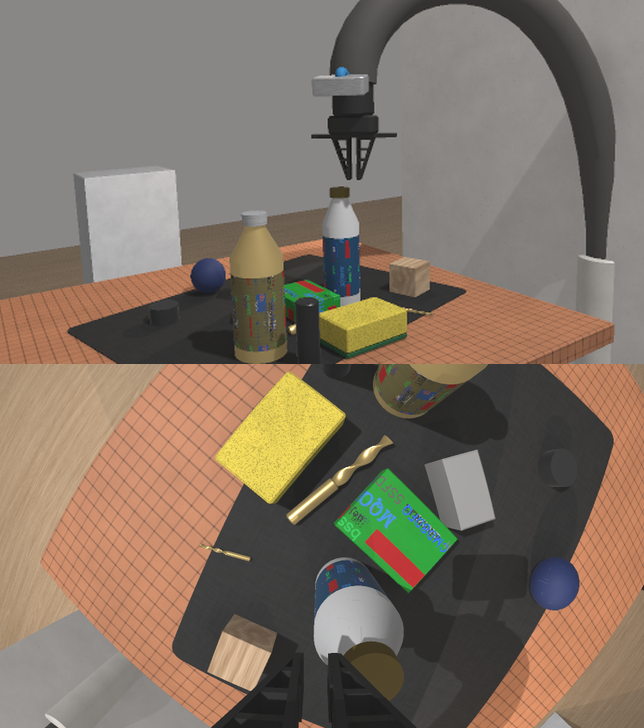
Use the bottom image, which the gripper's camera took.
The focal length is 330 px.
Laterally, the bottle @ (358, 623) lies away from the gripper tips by 22 millimeters right.
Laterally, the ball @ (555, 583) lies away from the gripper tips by 232 millimeters right.
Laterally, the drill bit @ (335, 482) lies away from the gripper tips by 16 millimeters right.
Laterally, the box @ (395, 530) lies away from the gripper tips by 68 millimeters right.
